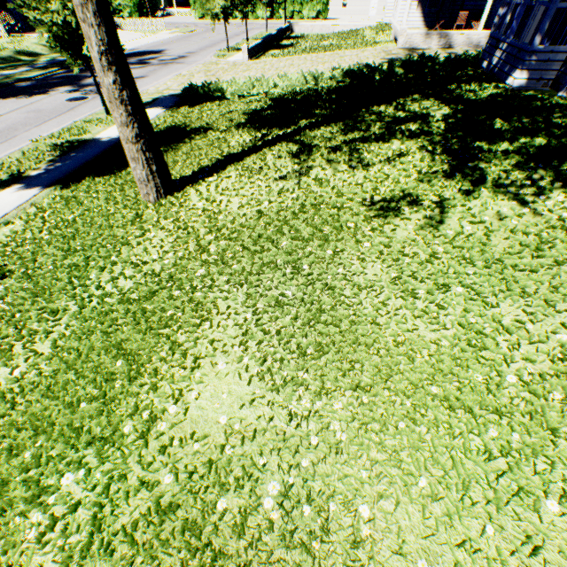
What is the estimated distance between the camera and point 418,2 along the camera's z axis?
72.0ft

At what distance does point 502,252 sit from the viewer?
4238mm

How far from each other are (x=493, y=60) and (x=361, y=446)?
50.5 feet

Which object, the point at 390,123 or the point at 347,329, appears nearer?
the point at 347,329

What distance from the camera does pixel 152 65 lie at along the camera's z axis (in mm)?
21031

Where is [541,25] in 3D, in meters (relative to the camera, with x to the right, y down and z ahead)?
(7.84, -7.84, 8.61)

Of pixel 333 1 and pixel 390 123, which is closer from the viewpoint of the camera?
pixel 390 123

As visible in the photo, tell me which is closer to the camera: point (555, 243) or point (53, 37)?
point (555, 243)

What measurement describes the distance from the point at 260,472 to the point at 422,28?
31.4 metres

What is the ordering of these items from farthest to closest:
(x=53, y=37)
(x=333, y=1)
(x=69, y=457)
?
(x=333, y=1)
(x=53, y=37)
(x=69, y=457)

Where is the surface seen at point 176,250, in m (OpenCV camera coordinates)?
(-2.00, -0.62, 5.30)

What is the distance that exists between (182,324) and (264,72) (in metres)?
19.2

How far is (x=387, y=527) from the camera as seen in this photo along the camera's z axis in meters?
2.27

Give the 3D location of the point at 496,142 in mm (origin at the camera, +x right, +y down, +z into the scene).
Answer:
(5041, -3343, 6707)

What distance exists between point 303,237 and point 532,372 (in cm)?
346

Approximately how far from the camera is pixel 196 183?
23.7ft

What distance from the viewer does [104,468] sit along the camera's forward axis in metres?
2.82

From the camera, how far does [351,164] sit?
6.73 metres

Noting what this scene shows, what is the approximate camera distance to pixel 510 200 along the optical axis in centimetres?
517

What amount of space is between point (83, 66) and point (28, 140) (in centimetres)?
364

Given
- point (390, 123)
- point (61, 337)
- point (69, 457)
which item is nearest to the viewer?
point (69, 457)

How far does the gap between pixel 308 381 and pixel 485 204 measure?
4.61 metres

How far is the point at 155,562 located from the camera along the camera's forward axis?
2.30 meters
